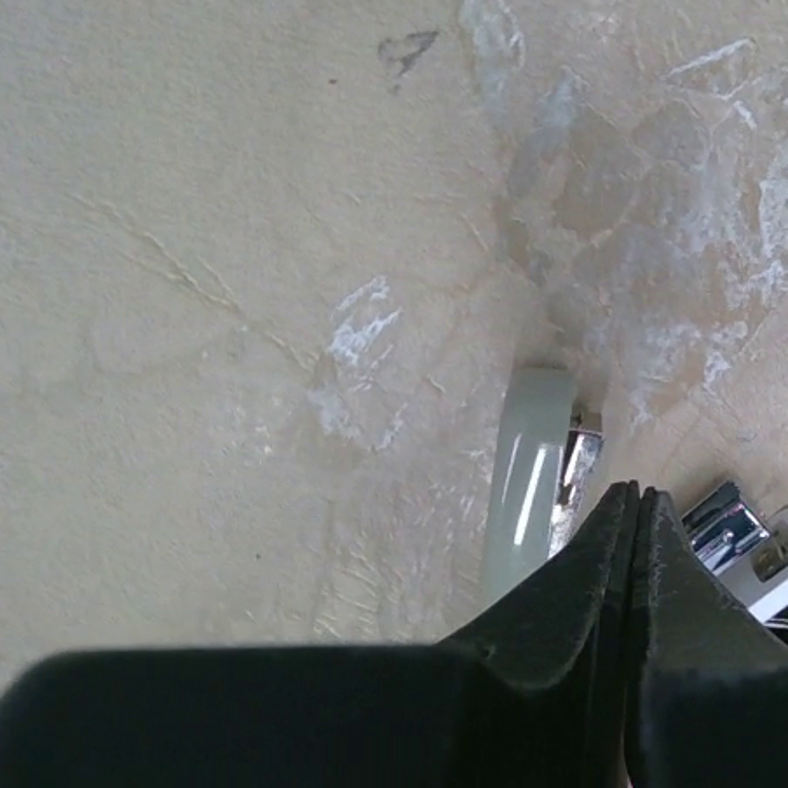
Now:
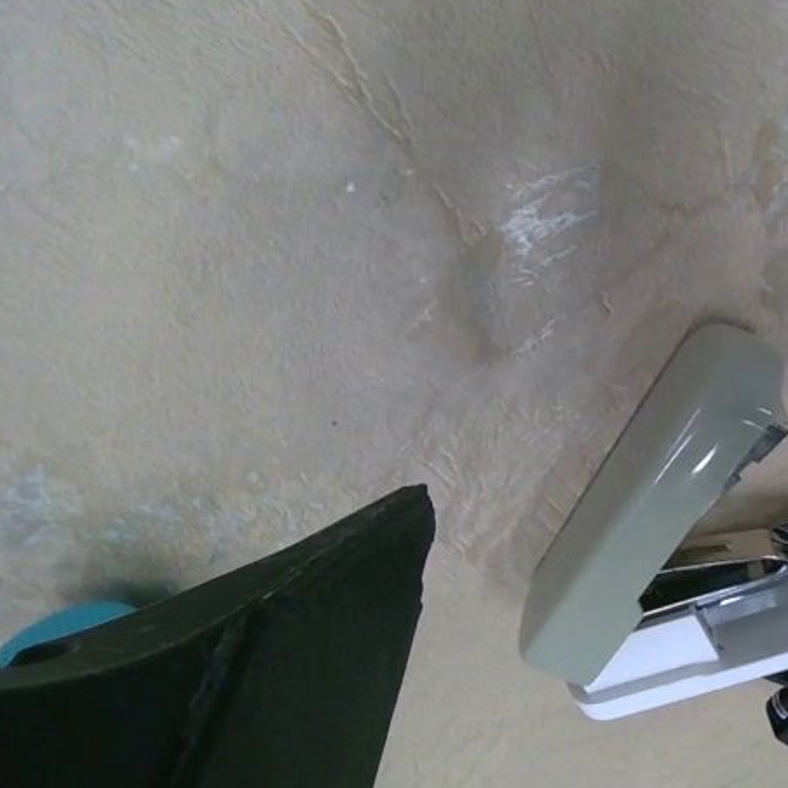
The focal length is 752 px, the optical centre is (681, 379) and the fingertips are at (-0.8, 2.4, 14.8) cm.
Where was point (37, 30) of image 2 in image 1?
out of view
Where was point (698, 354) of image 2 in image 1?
[512, 401]
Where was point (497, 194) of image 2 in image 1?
[316, 323]
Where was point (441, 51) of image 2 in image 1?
[235, 231]
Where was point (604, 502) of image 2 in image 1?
[487, 554]
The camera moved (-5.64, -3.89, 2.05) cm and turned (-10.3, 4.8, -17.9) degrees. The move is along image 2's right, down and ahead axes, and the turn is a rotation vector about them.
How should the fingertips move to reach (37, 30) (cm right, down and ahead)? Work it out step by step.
Match in image 1: out of view, so can't triangulate
Depth by eye ≈ 13.1 cm
Right of the camera ≈ -11.4 cm
Down from the camera ≈ -6.2 cm
From the fingertips = (right, down, depth) - fingertips = (-11.4, -6.2, 13.1) - (-0.8, 2.4, 14.8) = (-10.6, -8.6, -1.7) cm
Between the fingers? no
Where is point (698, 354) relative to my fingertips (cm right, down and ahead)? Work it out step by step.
Match in image 1: (512, 401)
Lens distortion: small
With the camera's turn undone = (512, 401) rotated by (10.3, -4.8, 17.9) degrees = (465, 200)
Disparity in x = 465 - 698 = -233 px
Pixels from centre = 465 - 681 = -216 px
Depth = (focal length · move right - pixels from centre · move ahead) / disparity = (752 · (-5.64) - (-216) · 2.05) / (-233) = (-4241.28 - (-442.8)) / (-233) = -3798.48 / (-233) = 16.3 cm
Right of the camera = (x - centre x) · depth / focal length = (698 - 681) · 16.3 / 752 = 0.4 cm
Down from the camera = (y - centre y) · depth / focal length = (354 - 379) · 16.3 / 752 = -0.5 cm
From the fingertips = (right, down, depth) - fingertips = (0.4, -0.5, 16.3) - (-0.8, 2.4, 14.8) = (1.2, -2.9, 1.5) cm
Between the fingers? no
